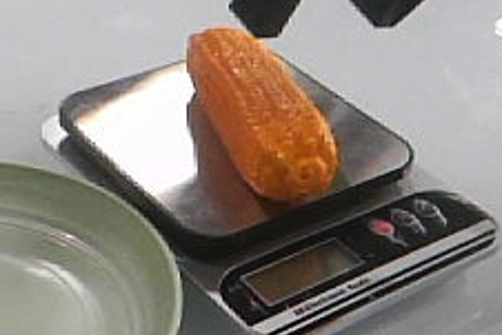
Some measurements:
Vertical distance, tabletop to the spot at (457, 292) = 0.000 meters
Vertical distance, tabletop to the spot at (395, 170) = 0.036 meters
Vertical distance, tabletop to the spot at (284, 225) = 0.031 meters
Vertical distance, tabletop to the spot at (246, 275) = 0.024 meters
